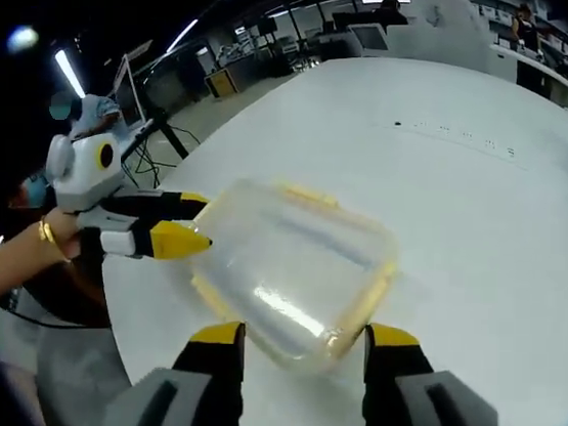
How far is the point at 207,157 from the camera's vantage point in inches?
19.48

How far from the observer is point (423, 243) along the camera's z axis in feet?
0.59

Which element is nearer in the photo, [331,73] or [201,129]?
[331,73]

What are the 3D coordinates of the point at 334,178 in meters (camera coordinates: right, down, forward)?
(0.067, -0.046, 0.282)

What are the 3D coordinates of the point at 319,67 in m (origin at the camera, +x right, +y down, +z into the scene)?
(0.142, -0.644, 0.781)

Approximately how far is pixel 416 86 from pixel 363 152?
33.4 centimetres

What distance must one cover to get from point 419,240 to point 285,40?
504.6cm

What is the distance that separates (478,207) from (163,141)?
4.35 metres

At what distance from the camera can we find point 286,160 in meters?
0.35

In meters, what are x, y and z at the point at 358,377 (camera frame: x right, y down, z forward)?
(0.057, 0.132, 0.128)

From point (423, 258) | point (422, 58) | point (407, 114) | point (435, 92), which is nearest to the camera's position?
point (423, 258)

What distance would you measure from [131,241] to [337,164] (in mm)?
271

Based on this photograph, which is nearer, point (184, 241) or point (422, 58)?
point (184, 241)

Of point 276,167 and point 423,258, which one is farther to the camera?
point 276,167

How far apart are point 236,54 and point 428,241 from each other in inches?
209.80

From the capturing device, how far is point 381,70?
54.7 centimetres

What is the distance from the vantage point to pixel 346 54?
3071 mm

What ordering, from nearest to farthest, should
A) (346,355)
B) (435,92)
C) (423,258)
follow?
1. (346,355)
2. (423,258)
3. (435,92)

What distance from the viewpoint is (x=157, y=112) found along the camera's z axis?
1.860ft

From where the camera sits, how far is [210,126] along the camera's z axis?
3042 millimetres

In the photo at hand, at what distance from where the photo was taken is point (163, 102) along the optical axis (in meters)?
4.44

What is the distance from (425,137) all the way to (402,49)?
27.27 inches

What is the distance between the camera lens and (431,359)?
0.11 meters
